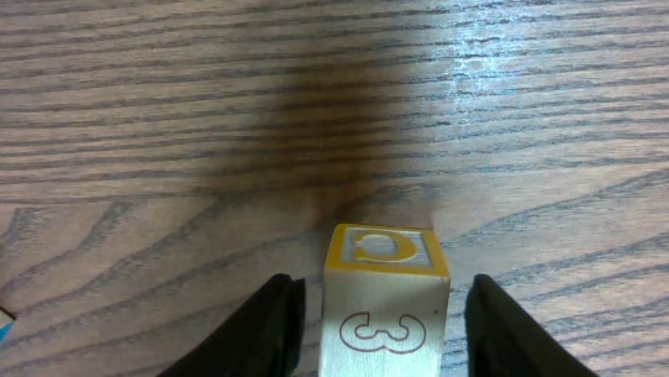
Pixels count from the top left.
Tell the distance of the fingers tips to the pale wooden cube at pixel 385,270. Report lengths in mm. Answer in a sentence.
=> The Euclidean distance from the gripper fingertips to the pale wooden cube at pixel 385,270 is 10 mm.
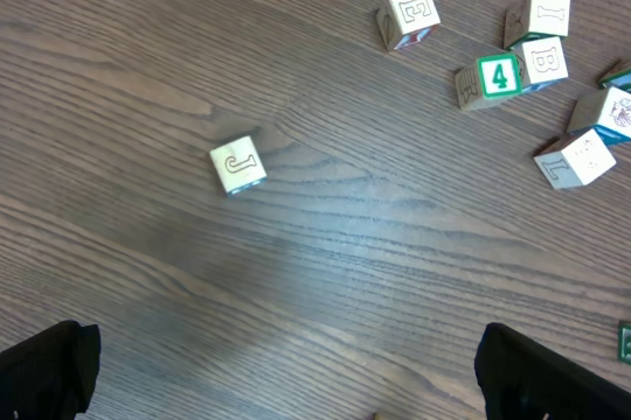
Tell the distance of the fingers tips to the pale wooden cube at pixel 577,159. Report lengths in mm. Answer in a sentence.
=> The Euclidean distance from the gripper fingertips to the pale wooden cube at pixel 577,159 is 289 mm.
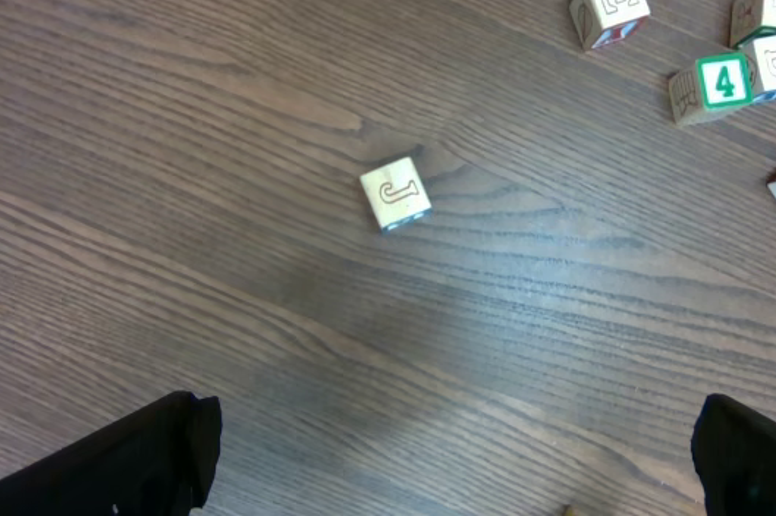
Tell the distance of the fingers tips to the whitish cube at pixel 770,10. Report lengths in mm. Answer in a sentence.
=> The Euclidean distance from the gripper fingertips to the whitish cube at pixel 770,10 is 313 mm.
